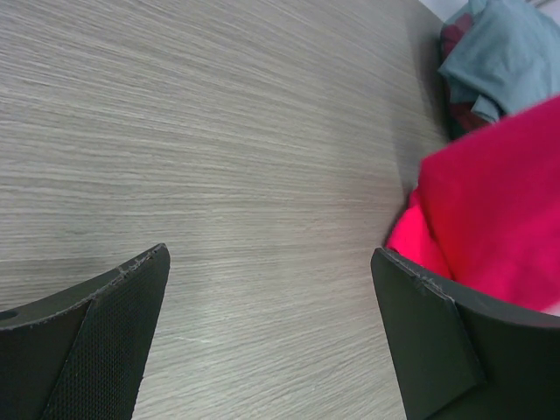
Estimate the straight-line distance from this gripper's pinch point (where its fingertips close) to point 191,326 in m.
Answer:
0.112

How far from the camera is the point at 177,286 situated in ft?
0.744

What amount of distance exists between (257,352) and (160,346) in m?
0.075

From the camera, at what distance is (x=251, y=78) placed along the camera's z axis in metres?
0.315

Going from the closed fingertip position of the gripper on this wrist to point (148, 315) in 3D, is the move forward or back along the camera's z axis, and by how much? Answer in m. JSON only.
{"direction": "back", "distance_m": 0.026}

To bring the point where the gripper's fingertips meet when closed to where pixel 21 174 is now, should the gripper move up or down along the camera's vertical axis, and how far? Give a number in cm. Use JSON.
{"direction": "up", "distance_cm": 3.9}

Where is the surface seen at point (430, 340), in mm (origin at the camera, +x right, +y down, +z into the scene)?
(42, 36, 95)

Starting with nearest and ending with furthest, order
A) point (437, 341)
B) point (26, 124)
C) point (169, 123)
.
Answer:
point (437, 341) → point (26, 124) → point (169, 123)

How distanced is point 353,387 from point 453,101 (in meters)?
0.478

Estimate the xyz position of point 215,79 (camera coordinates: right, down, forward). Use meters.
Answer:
(-0.055, -0.111, 0.288)

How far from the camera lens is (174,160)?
24.6cm

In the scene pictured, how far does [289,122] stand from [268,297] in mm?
169

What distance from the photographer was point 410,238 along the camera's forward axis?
394mm

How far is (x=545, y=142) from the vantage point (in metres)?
0.303

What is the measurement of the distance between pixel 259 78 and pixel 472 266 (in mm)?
291

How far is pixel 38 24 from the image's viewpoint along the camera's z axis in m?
0.207

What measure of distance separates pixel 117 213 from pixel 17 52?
0.350 ft

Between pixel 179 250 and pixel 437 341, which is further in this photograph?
pixel 179 250

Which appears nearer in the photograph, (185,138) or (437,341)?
(437,341)

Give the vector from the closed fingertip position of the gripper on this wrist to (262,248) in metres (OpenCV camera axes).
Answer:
(-0.011, 0.011, 0.131)

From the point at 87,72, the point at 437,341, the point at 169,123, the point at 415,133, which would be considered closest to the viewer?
the point at 437,341

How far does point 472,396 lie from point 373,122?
401 mm

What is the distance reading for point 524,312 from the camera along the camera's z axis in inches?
3.05

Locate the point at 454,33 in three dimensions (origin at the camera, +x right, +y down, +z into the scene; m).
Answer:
(0.316, -0.324, 0.618)

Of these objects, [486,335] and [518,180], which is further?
[518,180]

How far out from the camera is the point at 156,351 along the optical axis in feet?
0.687

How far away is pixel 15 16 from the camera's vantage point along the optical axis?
0.200 m
